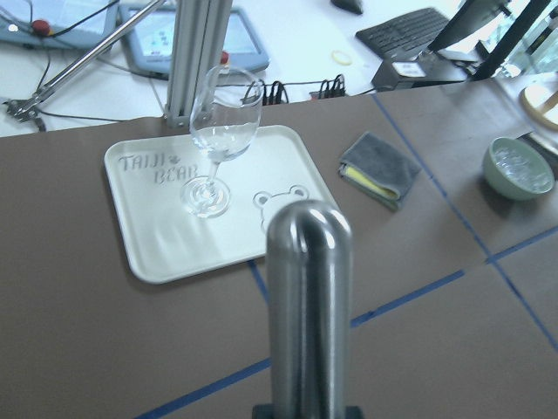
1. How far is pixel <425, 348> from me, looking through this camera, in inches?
22.1 in
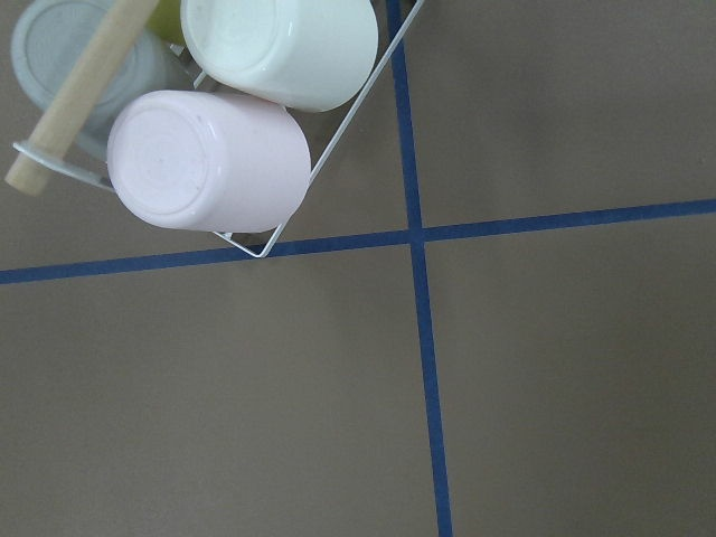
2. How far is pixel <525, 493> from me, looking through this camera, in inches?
14.7 in
